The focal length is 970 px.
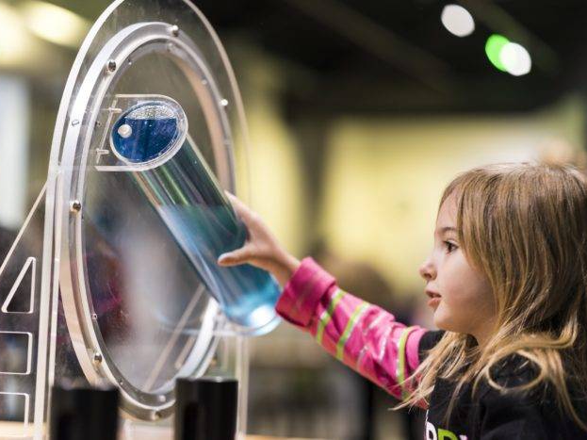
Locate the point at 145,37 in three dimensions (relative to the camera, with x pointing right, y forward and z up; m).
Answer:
(-0.15, 1.01, 0.19)

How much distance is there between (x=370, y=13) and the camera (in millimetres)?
4474

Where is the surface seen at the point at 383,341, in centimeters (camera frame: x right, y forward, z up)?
(12, 124, -16)

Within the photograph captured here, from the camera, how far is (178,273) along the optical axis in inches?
44.9

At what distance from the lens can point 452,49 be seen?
5107mm

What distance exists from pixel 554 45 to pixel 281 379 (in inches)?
85.0

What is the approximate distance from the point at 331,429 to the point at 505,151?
6.05 ft

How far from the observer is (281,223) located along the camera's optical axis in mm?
5551

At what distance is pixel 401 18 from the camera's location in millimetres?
4457

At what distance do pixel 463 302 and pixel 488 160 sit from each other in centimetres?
452

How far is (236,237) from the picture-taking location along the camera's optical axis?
1.15m

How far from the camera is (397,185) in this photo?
18.6 ft

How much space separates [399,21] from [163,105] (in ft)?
12.2

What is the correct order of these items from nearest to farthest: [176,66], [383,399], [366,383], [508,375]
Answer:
[508,375], [176,66], [366,383], [383,399]

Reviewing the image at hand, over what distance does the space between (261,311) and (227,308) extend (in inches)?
2.4

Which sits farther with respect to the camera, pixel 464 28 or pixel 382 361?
pixel 464 28

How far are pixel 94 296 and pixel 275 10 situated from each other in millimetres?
3855

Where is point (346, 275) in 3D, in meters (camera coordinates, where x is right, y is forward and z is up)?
(0.19, 3.51, -0.20)

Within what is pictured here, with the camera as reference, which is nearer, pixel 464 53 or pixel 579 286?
pixel 579 286

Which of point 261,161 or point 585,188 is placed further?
point 261,161

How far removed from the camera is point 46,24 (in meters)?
1.20

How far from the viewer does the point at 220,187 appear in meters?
1.10

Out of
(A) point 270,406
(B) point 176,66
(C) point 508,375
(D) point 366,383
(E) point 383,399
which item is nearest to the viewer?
(C) point 508,375
